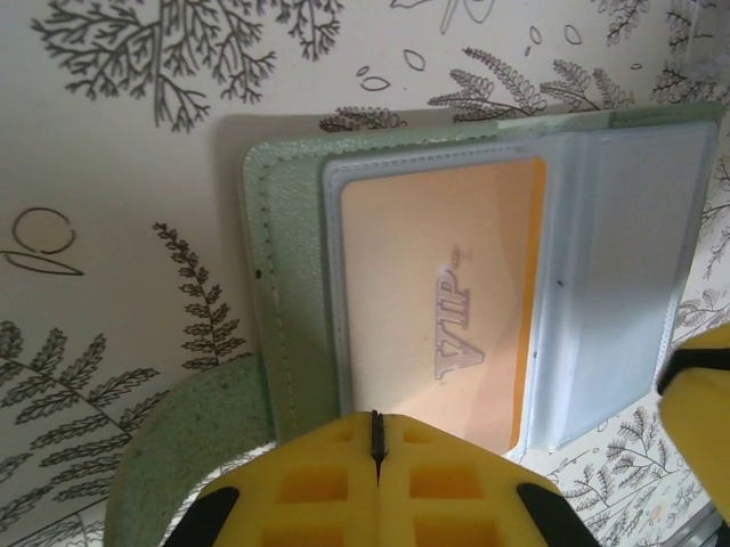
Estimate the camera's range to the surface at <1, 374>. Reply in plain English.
Somewhere near 6.9 cm.
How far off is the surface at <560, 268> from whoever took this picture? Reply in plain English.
About 12.0 cm from the camera.
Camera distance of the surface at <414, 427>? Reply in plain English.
Approximately 8.3 cm.
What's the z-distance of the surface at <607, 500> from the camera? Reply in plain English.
Looks like 20.1 cm.
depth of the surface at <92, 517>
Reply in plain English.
About 8.3 cm.
